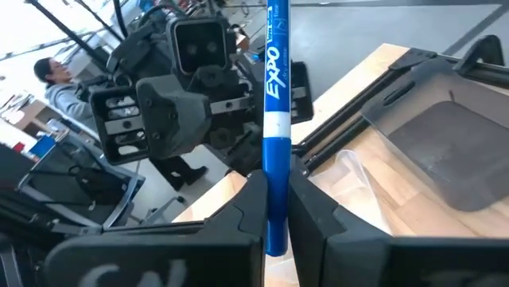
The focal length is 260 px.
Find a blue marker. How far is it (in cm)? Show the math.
Position in the image: (278, 87)
Edges: (263, 128), (289, 128)
Size in pixels = 289 - 263 = 26 px
Actual size ≈ 1.0 cm
Distance from the camera = focal length · actual size / size in pixels = 260 · 1.0 / 26 = 10.0 cm
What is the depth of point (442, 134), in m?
0.392
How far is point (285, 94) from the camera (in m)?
0.101
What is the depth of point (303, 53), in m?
2.978
